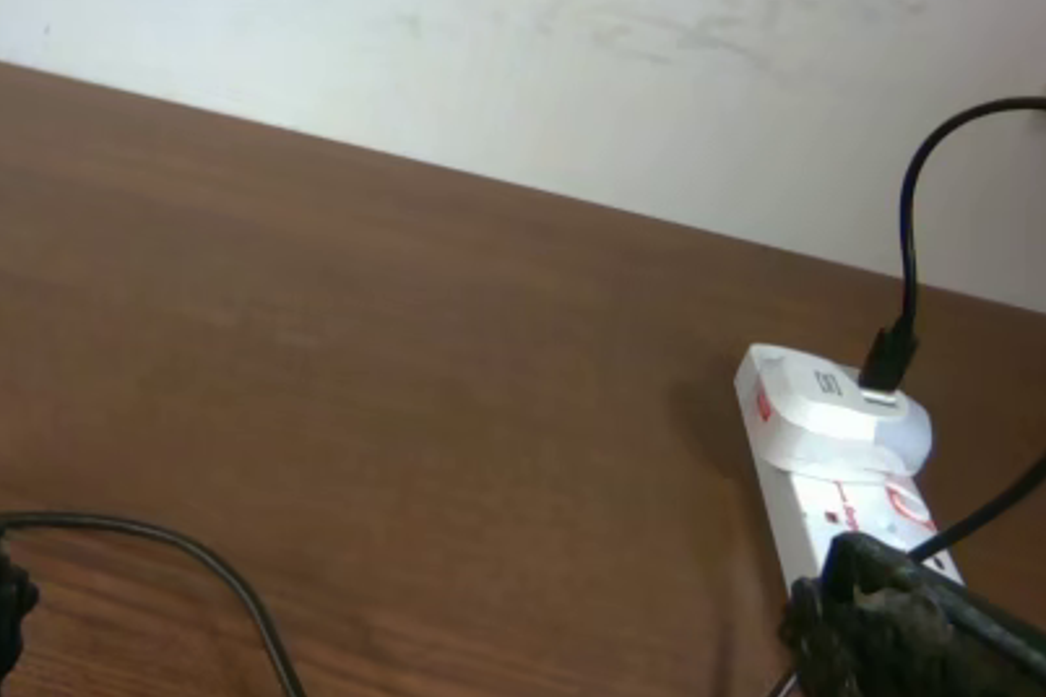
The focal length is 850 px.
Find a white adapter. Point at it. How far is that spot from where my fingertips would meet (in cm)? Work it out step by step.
Where the fingertips would meet: pixel (417, 566), depth ≈ 9.5 cm
White adapter: pixel (839, 440), depth ≈ 35.2 cm
Forward = object depth - fingertip depth = 35.2 - 9.5 = 25.7 cm
Right of the fingertips ≈ 17.6 cm
Down from the fingertips ≈ 4.2 cm
Straight-line distance = √(forward² + right² + down²) = √(25.7² + 17.6² + 4.2²) = 31.4 cm
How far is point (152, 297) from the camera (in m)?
0.418
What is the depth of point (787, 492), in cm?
34.9
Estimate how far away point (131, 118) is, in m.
0.595
